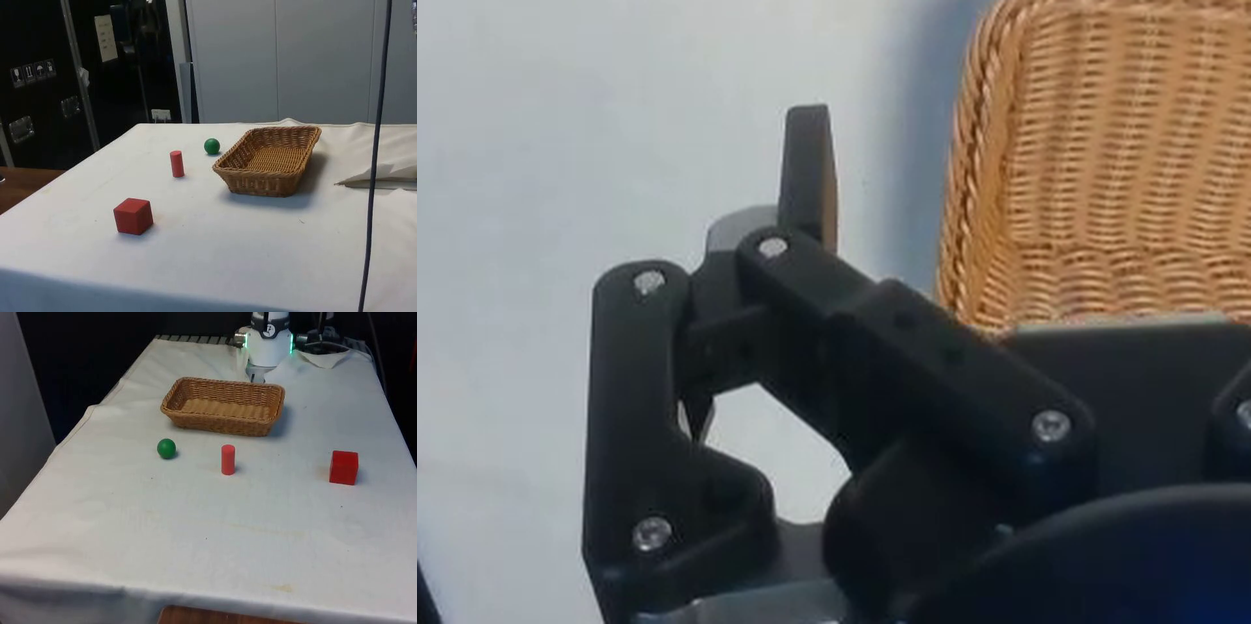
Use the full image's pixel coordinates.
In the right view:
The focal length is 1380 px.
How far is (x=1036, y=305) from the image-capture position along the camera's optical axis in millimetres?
621

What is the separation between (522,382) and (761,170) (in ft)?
0.593

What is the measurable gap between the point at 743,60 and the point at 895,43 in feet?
0.209

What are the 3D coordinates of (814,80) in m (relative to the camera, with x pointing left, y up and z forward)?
(0.009, 0.098, 0.583)

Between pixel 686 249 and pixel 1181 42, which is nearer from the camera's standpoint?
pixel 1181 42

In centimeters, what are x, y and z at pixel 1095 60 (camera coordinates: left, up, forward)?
(-10.8, 10.4, 56.5)

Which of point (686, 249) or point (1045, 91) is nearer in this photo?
point (1045, 91)

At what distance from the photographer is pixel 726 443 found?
2.416 feet

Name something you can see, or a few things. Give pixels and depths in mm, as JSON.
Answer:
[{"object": "basket", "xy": [1202, 118], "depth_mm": 584}]

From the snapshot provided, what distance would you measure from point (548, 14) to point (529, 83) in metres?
0.035

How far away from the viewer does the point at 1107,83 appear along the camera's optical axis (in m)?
0.572

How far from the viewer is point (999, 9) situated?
49.1 centimetres

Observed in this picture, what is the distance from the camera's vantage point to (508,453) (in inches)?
29.17

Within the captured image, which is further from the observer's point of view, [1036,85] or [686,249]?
[686,249]

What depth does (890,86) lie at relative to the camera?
1.923 ft

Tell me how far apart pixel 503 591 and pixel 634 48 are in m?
0.386

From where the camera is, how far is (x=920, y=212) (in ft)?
2.073

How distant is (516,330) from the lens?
67.9 centimetres
